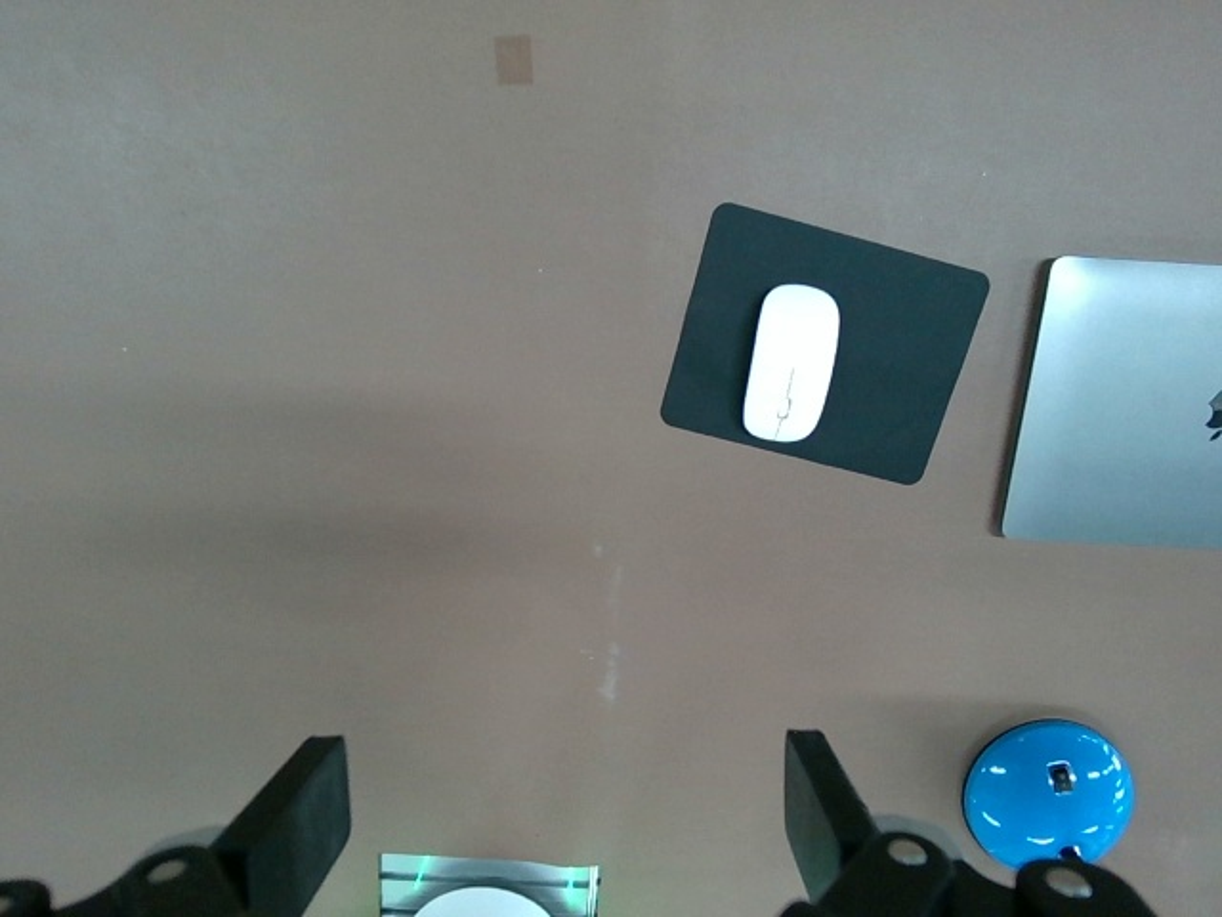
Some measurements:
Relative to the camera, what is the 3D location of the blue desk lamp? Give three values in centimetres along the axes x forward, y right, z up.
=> 61.2, 35.9, -26.8
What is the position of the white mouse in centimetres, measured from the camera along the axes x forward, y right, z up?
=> 51.9, 12.2, 7.3
